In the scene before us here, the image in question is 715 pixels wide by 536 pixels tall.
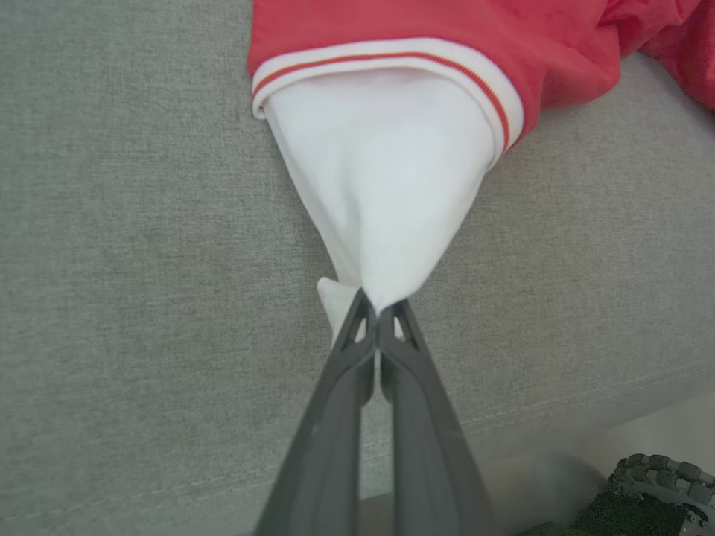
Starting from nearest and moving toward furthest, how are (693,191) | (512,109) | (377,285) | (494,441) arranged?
(377,285)
(512,109)
(494,441)
(693,191)

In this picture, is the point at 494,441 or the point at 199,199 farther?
the point at 494,441

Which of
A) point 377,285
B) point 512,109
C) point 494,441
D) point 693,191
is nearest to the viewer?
point 377,285

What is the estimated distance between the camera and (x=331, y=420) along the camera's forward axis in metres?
0.065

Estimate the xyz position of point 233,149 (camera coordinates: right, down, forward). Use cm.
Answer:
(-4.7, -4.5, 13.8)

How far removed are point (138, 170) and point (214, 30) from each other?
69mm

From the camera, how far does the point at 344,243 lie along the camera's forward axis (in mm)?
109

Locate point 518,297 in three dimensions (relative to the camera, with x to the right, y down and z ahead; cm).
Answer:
(7.1, 1.3, 16.1)

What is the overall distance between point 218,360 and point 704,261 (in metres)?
0.266

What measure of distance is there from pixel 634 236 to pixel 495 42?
13.4 cm

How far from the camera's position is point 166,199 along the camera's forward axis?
0.423ft

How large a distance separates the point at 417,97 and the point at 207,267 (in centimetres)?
9.0

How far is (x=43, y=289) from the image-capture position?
11.6 centimetres

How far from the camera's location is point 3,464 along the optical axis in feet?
0.355

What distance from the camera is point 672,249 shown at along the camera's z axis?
19.4 cm

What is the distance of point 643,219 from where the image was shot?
18.9cm

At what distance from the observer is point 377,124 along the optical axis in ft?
0.365

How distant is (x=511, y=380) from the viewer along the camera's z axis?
6.26 inches

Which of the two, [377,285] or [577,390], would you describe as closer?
[377,285]

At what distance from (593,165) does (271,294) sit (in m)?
0.176

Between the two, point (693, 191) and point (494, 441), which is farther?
point (693, 191)

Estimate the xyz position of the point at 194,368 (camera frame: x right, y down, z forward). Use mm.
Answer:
(-54, 33, 125)

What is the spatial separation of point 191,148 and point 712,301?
28.6cm
